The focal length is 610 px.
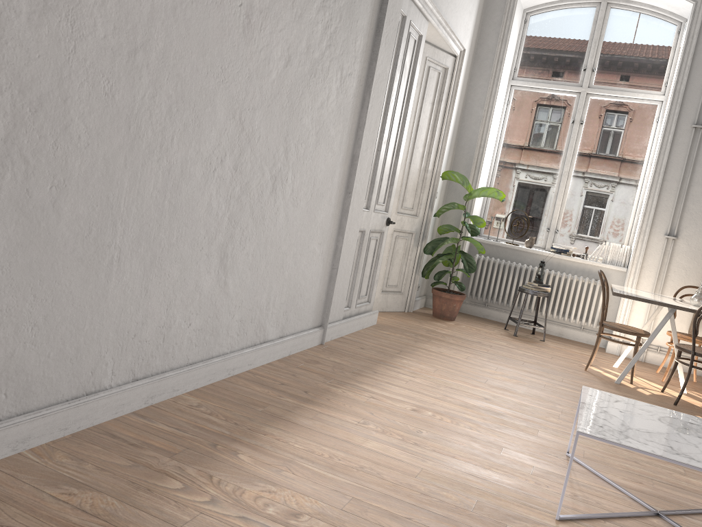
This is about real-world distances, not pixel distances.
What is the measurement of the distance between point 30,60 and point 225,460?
164cm

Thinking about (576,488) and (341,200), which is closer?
(576,488)

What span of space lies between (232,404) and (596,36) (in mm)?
6215

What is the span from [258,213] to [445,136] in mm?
3703

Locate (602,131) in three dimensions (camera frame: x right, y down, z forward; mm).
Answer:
(2931, -1601, 7093)

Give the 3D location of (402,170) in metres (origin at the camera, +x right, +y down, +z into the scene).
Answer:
(0.53, -1.01, 6.28)

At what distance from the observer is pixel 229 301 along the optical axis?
3407 mm

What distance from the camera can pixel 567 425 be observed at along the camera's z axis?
382 cm

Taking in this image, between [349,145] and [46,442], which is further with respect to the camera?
[349,145]

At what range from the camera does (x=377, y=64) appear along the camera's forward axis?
4582 millimetres

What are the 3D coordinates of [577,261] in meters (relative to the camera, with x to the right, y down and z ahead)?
(2.59, -0.09, 6.96)

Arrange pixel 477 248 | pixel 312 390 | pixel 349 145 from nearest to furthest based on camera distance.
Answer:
pixel 312 390 → pixel 349 145 → pixel 477 248

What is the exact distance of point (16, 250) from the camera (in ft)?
6.87

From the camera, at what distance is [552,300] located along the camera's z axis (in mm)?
6974

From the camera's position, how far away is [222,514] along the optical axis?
210 centimetres

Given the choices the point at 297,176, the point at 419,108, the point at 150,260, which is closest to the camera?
the point at 150,260

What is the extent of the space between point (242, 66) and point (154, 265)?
1089 mm

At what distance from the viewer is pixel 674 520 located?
2.74 metres

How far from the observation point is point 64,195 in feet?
7.29

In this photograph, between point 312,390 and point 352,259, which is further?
point 352,259

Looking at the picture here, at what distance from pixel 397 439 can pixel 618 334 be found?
176 inches

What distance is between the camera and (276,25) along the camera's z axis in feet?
10.6

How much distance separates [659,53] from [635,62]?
0.83 feet
